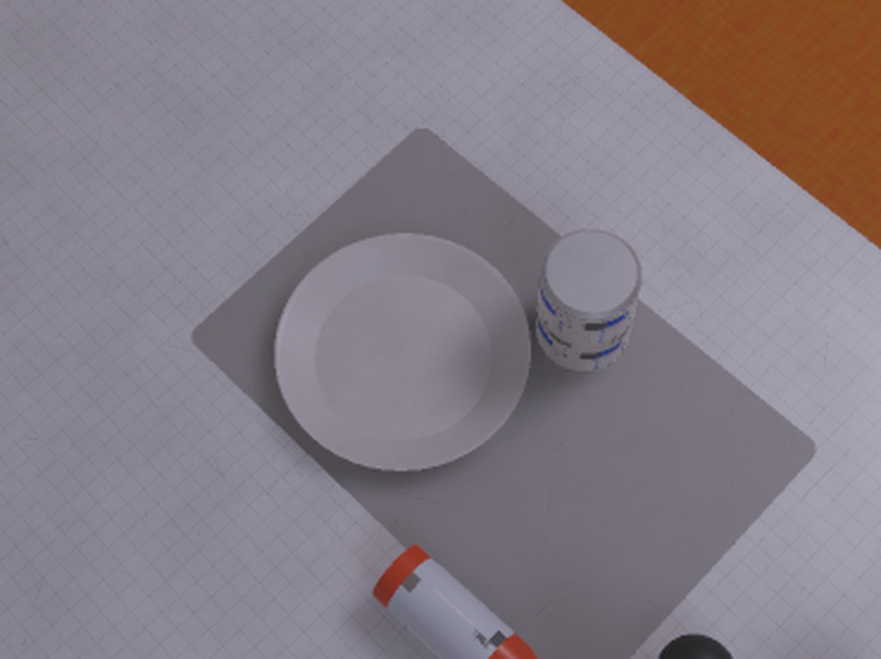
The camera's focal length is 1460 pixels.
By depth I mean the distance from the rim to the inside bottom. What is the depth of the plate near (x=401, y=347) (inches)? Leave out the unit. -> 0.7
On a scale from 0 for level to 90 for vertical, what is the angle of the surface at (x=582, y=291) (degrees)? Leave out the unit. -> 0
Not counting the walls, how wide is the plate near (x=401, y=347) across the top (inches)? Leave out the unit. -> 7.9
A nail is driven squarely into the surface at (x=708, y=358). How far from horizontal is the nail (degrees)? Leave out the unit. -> 89
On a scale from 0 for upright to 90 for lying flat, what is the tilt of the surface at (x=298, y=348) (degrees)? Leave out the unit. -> 60
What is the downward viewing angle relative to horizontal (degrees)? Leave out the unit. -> 67
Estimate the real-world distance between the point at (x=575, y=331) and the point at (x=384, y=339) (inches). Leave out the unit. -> 6.6
